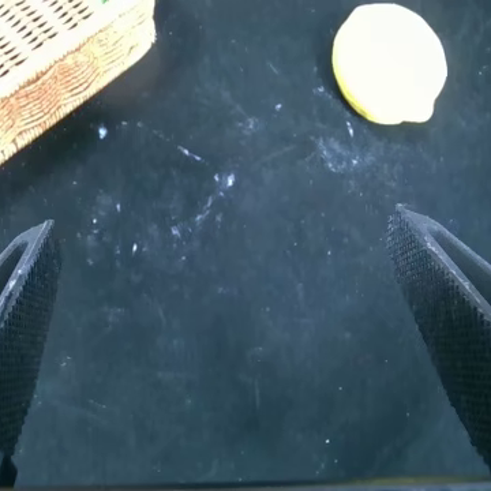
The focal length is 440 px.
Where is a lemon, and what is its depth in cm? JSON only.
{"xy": [389, 53], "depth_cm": 28.2}
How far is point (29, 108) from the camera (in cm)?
25.5
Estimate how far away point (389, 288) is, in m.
0.303
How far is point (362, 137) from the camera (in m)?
0.320
